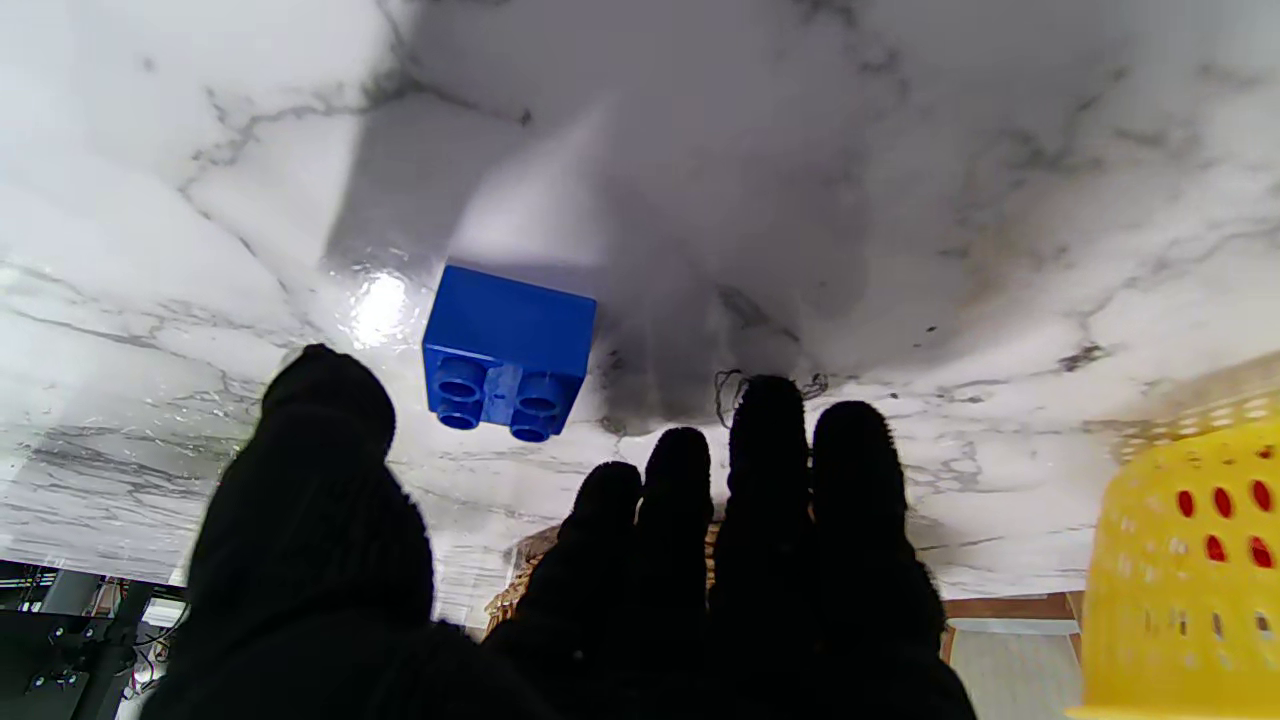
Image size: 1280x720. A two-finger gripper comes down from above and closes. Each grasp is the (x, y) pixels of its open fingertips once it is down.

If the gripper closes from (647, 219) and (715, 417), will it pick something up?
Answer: No

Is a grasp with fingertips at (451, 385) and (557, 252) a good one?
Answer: Yes

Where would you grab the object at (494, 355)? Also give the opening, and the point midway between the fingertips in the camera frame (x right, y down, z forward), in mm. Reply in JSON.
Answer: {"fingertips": [[390, 316], [632, 359]], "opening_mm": 53, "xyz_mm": [-25, -10, 121]}

